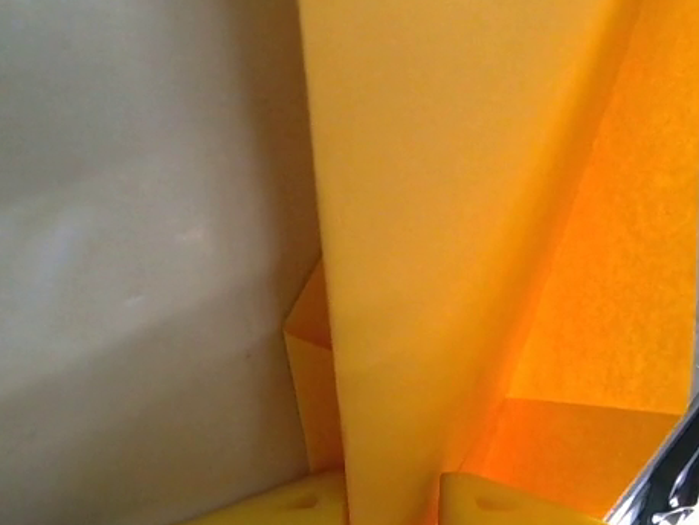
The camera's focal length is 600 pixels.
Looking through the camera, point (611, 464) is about four inches away.
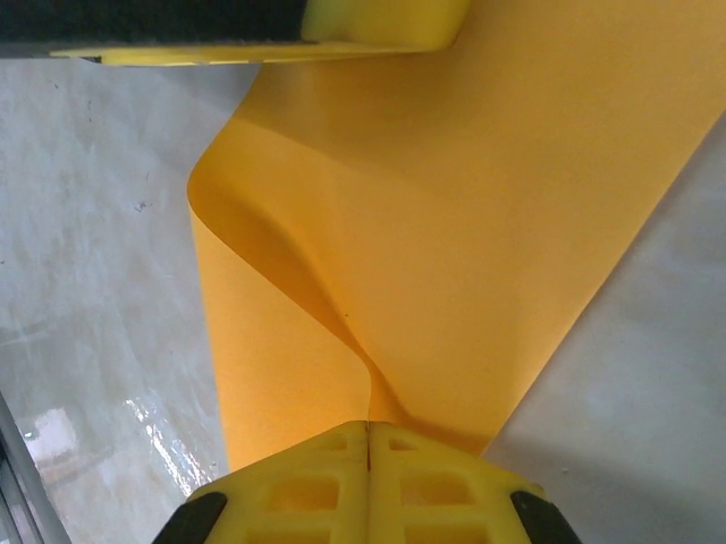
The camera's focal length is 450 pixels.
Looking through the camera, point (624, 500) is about three inches away.
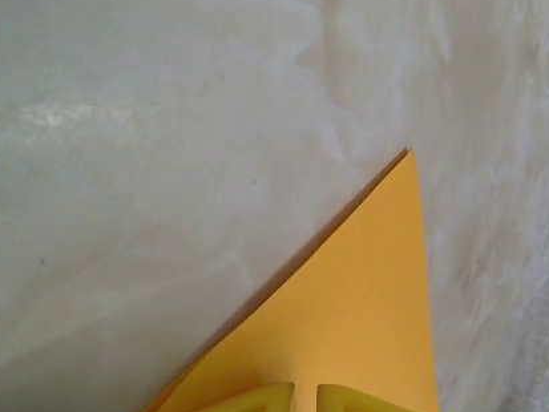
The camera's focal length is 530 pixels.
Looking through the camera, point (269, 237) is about four inches away.
